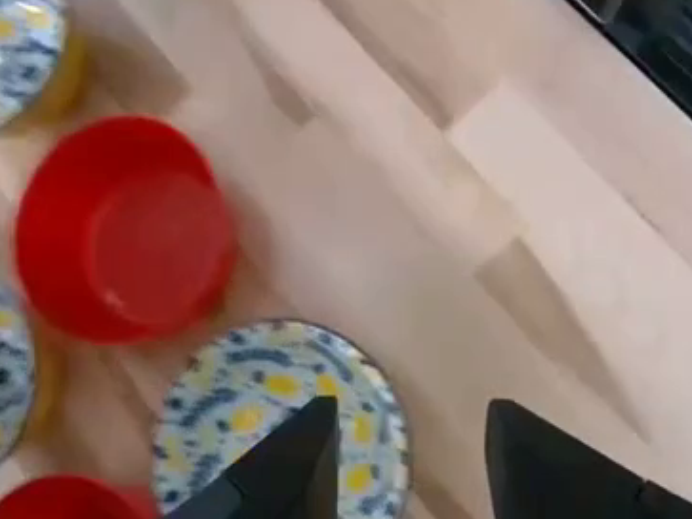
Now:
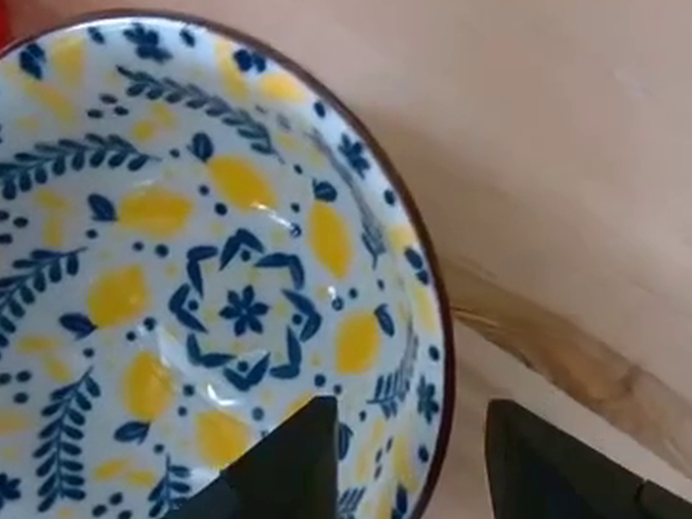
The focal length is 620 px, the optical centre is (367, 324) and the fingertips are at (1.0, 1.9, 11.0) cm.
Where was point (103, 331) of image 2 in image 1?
[231, 433]
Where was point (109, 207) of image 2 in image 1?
[262, 377]
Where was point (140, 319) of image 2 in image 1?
[250, 432]
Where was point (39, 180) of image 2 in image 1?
[242, 359]
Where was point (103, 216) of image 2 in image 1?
[257, 380]
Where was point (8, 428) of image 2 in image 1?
[180, 468]
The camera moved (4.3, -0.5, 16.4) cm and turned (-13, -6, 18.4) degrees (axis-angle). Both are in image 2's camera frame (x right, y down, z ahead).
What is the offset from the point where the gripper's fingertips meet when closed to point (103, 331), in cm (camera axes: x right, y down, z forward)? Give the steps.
Same point in image 1: (231, 433)
Lens distortion: small
Without the rotation = (231, 433) rotated by (13, 6, -18.4) degrees = (317, 319)
Disparity in x = 317 - 103 = 214 px
Pixels from centre = 317 - 367 = -50 px
Depth = (focal length * move right - pixels from centre * move ahead) / disparity = (620 * 4.3 - (-50) * 16.4) / 214 = (2666 - (-820)) / 214 = 3486 / 214 = 16.3 cm
Right of the camera = (x - centre x) * depth / focal length = (103 - 367) * 16.3 / 620 = -6.9 cm
Down from the camera = (y - centre y) * depth / focal length = (331 - 324) * 16.3 / 620 = 0.2 cm
Offset = (right, down, depth) - fingertips = (-6.9, 0.2, 16.3) - (1.0, 1.9, 11.0) = (-7.9, -1.7, 5.3) cm
Would the fingertips close on that exact spot? no
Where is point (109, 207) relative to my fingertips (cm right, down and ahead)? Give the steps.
Same point in image 1: (262, 377)
Lens distortion: small
Without the rotation = (262, 377) rotated by (13, 6, -18.4) degrees = (326, 258)
Disparity in x = 326 - 109 = 217 px
Pixels from centre = 326 - 367 = -41 px
Depth = (focal length * move right - pixels from centre * move ahead) / disparity = (620 * 4.3 - (-41) * 16.4) / 217 = (2666 - (-672.4)) / 217 = 3338.4 / 217 = 15.4 cm
Right of the camera = (x - centre x) * depth / focal length = (109 - 367) * 15.4 / 620 = -6.4 cm
Down from the camera = (y - centre y) * depth / focal length = (207 - 324) * 15.4 / 620 = -2.9 cm
Offset = (right, down, depth) - fingertips = (-6.4, -2.9, 15.4) - (1.0, 1.9, 11.0) = (-7.4, -4.8, 4.4) cm
Would the fingertips close on that exact spot? no
